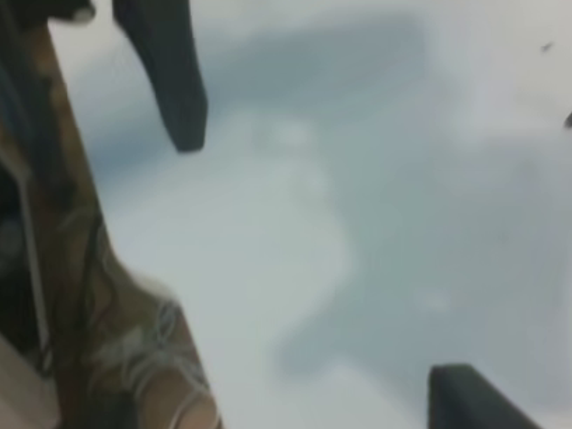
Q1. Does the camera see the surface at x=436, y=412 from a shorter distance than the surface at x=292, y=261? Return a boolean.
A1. True

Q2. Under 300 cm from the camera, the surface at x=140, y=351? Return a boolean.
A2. True

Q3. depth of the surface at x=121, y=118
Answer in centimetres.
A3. About 55.0 cm.

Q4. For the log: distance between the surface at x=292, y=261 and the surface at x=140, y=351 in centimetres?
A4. About 95.8 cm.

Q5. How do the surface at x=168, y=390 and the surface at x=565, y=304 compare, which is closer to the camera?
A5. The surface at x=565, y=304.

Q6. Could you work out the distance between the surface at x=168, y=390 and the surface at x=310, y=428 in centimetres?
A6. About 94.2 cm.

